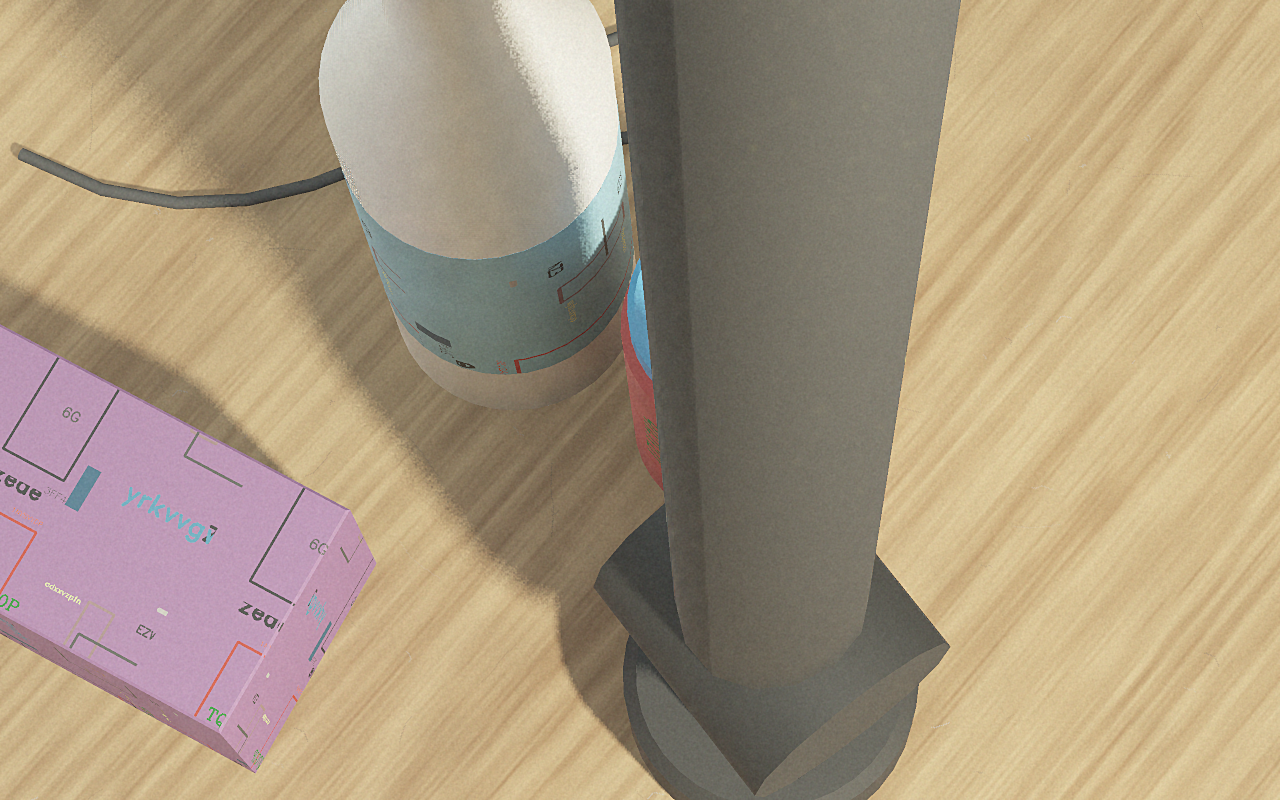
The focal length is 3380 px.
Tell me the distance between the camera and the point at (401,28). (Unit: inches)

31.8

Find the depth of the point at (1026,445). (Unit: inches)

40.6

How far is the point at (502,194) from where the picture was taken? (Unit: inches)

33.7

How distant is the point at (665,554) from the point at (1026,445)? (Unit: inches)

7.4

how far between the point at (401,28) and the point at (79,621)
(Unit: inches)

9.2

